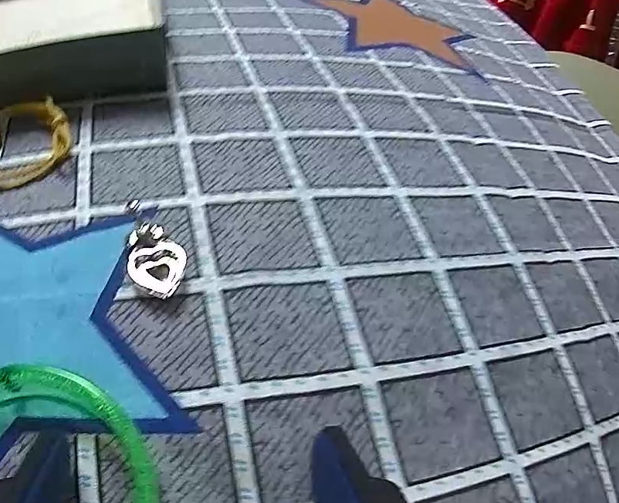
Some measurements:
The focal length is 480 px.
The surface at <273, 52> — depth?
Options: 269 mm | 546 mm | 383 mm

269 mm

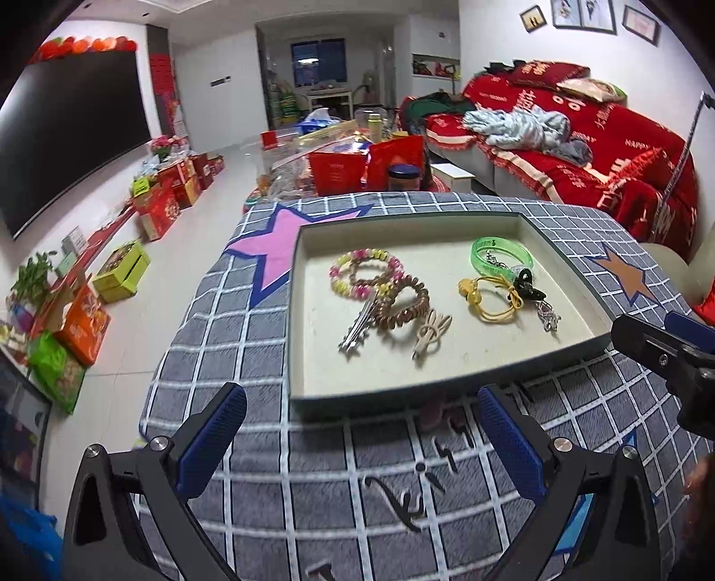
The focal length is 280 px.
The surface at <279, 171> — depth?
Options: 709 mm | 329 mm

709 mm

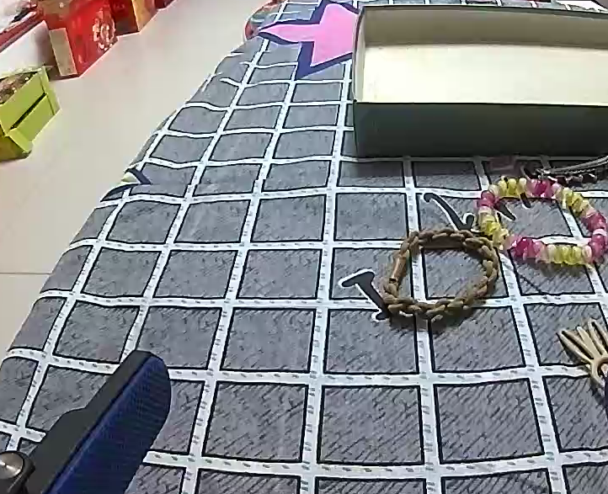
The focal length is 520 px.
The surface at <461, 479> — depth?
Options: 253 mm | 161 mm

161 mm

